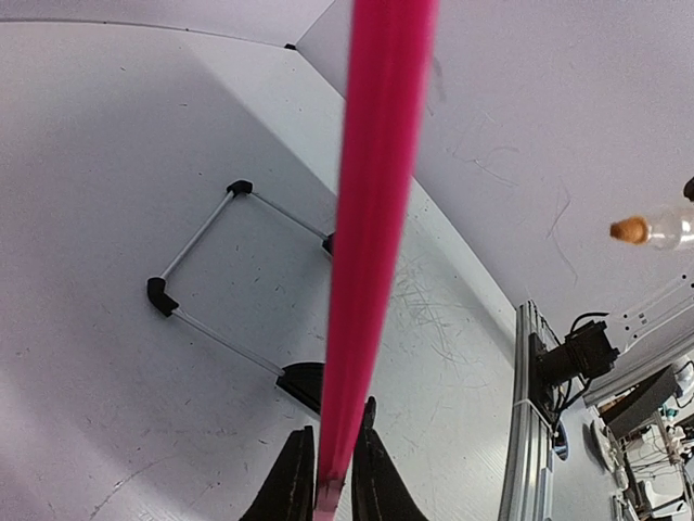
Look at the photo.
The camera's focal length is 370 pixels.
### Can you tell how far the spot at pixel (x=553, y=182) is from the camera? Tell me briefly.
Measured from the camera, the spot at pixel (x=553, y=182) is 61.0 cm away.

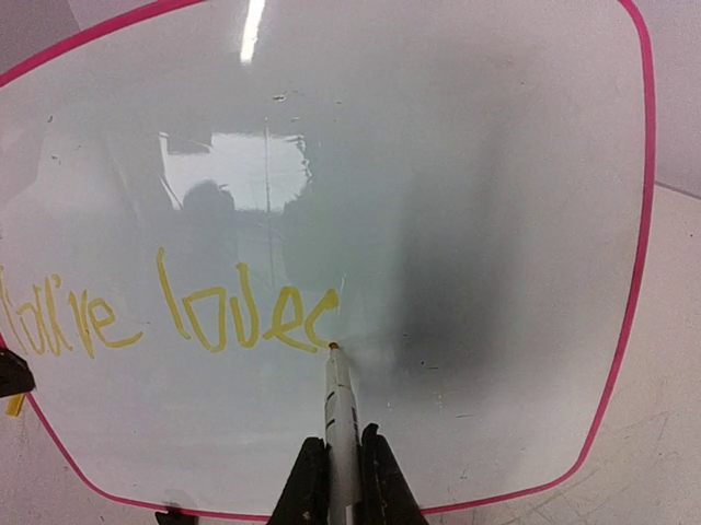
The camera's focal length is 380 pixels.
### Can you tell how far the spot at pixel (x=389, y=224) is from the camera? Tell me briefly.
Measured from the camera, the spot at pixel (x=389, y=224) is 13.8 cm away.

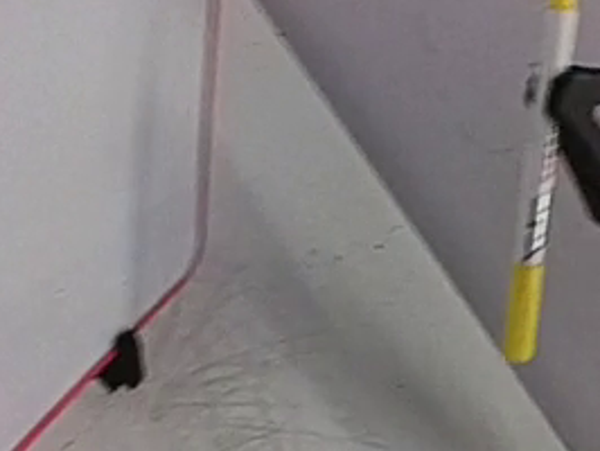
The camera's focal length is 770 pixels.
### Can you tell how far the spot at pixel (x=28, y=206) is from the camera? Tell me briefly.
Measured from the camera, the spot at pixel (x=28, y=206) is 29.0 cm away.

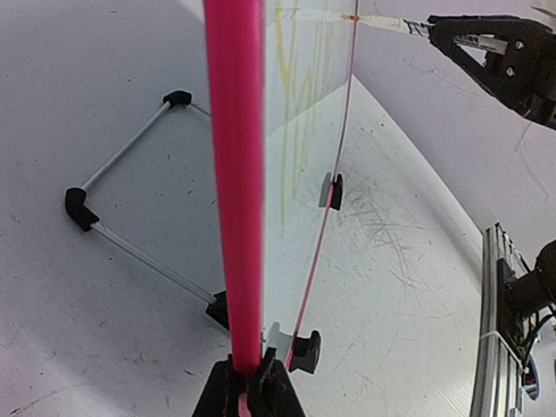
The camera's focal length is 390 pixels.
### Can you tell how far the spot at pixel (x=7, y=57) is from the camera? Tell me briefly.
Measured from the camera, the spot at pixel (x=7, y=57) is 20.6 cm away.

